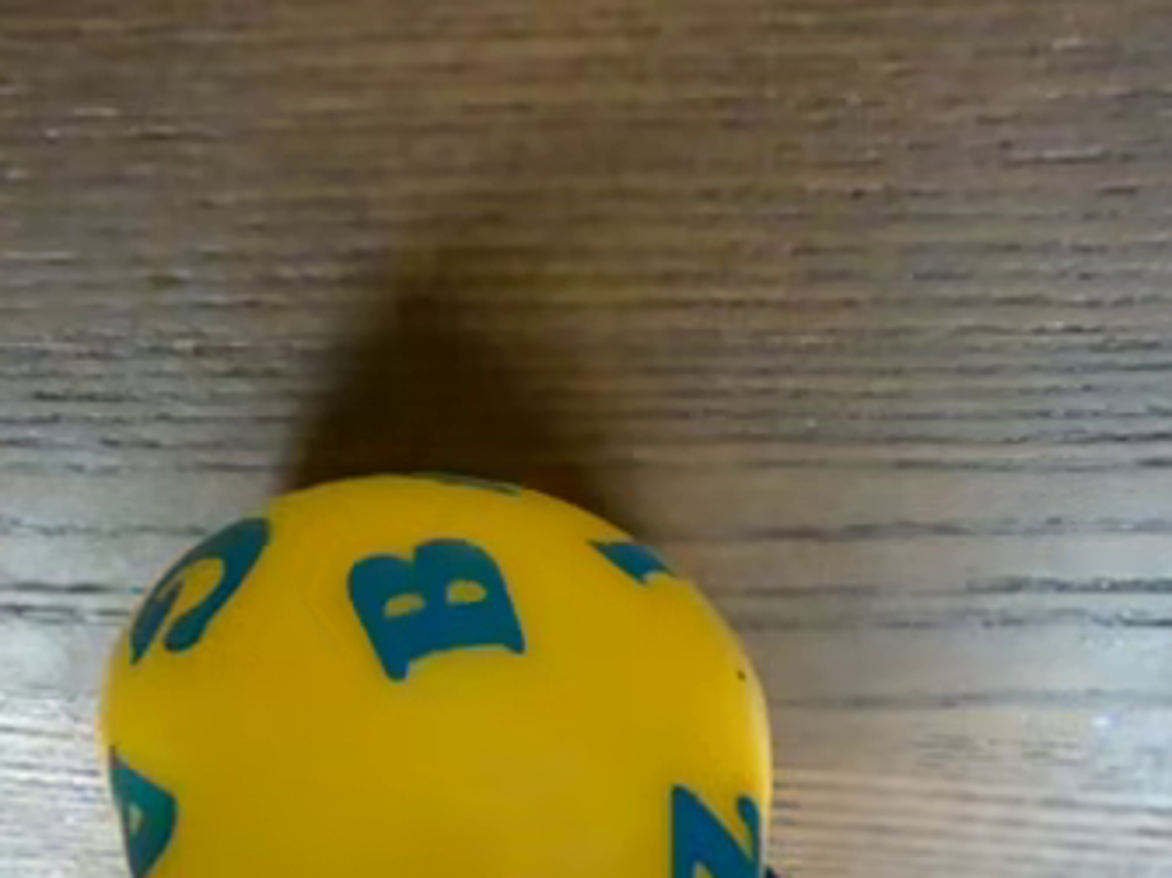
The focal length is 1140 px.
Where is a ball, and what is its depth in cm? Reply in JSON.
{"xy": [439, 746], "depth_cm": 7.2}
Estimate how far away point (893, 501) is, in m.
0.109
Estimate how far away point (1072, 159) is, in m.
0.093
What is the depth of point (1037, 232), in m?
0.096
